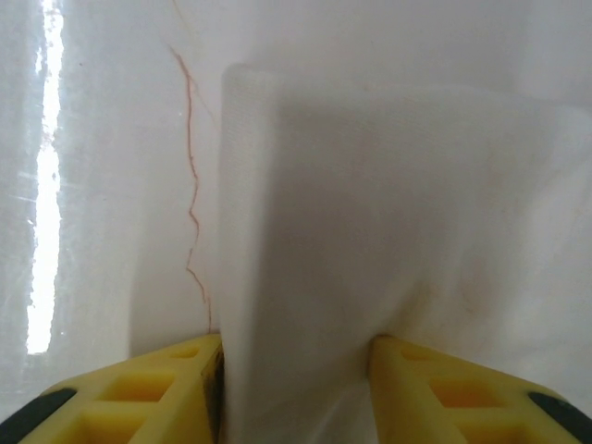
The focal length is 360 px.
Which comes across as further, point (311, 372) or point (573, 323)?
point (573, 323)

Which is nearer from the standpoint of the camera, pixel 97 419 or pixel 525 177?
pixel 97 419

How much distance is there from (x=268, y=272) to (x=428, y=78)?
2.54 inches

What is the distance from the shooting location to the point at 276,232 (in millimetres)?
87

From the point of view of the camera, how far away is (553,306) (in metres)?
0.117

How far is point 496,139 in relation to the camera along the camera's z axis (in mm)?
98

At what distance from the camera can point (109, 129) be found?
0.267 feet

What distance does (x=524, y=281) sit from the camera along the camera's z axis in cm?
11.2

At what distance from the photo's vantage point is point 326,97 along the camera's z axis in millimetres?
84

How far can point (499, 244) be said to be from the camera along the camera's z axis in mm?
107

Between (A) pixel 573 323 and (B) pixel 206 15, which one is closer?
(B) pixel 206 15

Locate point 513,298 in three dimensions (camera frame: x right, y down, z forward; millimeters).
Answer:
(68, 24, 112)

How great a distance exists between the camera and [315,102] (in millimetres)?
83

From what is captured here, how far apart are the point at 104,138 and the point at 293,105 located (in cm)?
4.3

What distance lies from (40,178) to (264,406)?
77 millimetres

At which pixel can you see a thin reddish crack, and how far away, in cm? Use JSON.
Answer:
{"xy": [190, 129], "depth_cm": 8.5}

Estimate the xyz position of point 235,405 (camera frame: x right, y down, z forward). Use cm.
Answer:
(-1.5, 4.6, 9.1)

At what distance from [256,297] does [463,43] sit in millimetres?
86
